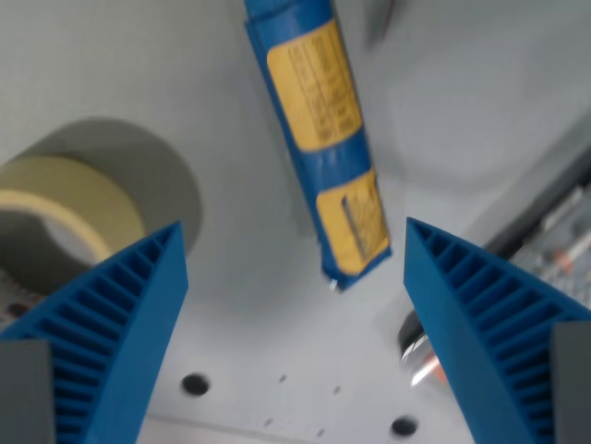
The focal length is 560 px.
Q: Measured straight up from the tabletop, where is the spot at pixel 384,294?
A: Approx. 0.000 m.
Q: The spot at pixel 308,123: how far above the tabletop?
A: Approx. 0.029 m.
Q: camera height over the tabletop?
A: Approx. 0.285 m.
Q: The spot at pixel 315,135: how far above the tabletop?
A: Approx. 0.029 m.
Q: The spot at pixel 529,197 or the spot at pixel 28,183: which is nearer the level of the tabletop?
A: The spot at pixel 529,197.
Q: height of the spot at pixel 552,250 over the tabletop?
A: Approx. 0.016 m.
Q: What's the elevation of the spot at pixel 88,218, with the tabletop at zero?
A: Approx. 0.044 m.
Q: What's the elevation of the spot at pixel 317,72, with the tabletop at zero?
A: Approx. 0.029 m.
